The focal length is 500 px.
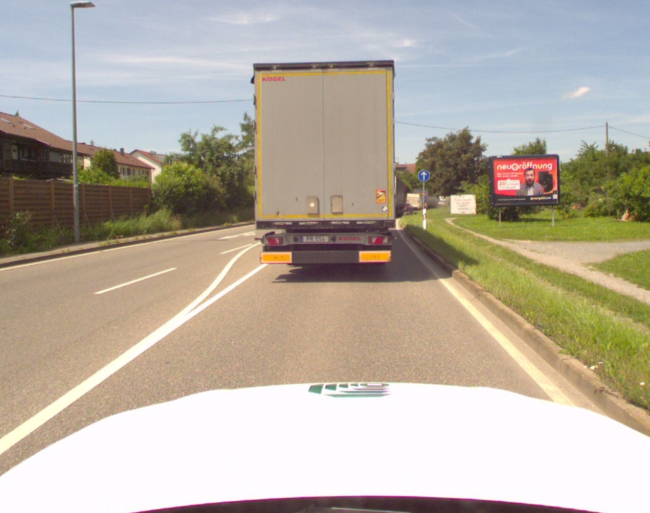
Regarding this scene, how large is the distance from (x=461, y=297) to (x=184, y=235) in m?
16.1

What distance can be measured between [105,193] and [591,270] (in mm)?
17090

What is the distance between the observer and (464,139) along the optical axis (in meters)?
49.0

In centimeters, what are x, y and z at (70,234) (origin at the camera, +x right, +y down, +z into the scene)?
(-860, -78, 1717)

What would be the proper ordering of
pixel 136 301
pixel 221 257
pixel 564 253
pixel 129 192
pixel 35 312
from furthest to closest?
pixel 129 192 > pixel 564 253 > pixel 221 257 > pixel 136 301 > pixel 35 312

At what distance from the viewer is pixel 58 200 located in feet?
54.8

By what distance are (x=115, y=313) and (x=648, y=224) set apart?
28529 millimetres

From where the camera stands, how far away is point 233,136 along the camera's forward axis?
107ft

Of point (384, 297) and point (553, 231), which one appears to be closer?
point (384, 297)

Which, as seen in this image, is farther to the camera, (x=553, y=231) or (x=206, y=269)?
(x=553, y=231)

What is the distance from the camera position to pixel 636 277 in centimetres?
1091

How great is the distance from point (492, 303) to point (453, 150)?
46.2m

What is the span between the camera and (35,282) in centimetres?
985

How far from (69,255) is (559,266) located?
13408mm

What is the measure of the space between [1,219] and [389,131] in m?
11.5

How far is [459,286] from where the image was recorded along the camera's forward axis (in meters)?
8.42

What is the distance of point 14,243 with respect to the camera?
14000 mm

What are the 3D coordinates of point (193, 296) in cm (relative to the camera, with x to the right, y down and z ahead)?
(-207, 59, 805)

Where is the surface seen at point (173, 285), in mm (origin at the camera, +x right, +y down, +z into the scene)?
(-2763, 491, 9294)

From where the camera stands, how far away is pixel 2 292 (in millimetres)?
8781

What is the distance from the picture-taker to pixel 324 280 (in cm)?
922

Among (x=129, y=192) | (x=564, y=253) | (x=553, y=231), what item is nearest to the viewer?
(x=564, y=253)
